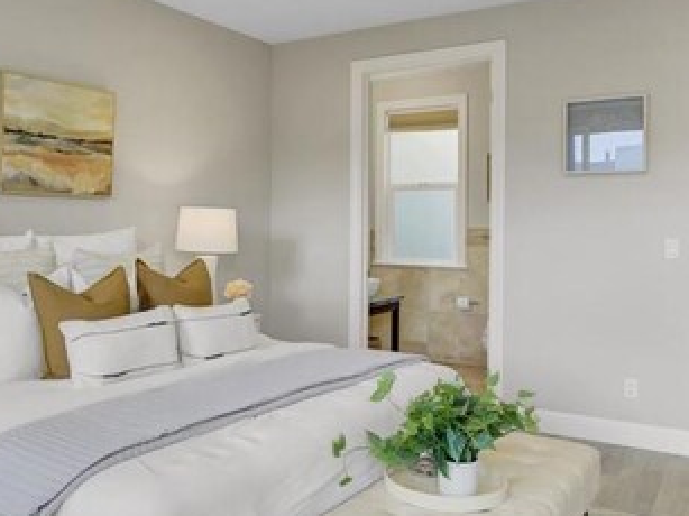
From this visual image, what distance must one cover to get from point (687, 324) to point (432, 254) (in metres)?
2.98

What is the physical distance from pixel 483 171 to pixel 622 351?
2.68 meters

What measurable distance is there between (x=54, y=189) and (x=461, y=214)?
4.13 metres

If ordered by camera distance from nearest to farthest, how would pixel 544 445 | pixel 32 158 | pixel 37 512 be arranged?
1. pixel 37 512
2. pixel 544 445
3. pixel 32 158

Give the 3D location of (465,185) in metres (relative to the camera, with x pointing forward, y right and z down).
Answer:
(6.98, 1.05, -0.66)

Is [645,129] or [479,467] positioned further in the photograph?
[645,129]

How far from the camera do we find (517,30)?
480cm

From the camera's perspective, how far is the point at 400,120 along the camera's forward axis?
732cm

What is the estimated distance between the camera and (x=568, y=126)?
4.69 meters

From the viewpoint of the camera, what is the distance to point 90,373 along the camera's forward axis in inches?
99.2

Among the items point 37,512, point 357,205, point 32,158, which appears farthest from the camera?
point 357,205

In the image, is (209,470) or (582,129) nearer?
(209,470)

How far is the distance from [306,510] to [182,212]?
8.95 feet

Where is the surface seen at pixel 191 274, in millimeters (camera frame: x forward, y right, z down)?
(3475, -717, 78)

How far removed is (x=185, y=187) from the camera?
4.78 meters

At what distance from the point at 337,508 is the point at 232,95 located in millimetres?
3652

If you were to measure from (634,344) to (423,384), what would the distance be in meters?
2.06

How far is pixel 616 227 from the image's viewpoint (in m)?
4.60

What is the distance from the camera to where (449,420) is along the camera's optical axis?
2182 millimetres

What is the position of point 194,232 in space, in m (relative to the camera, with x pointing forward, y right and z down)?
(4.44, -0.90, -0.16)

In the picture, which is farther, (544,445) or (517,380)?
(517,380)

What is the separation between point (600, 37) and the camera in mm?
4588

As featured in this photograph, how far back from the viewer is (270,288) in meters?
5.70
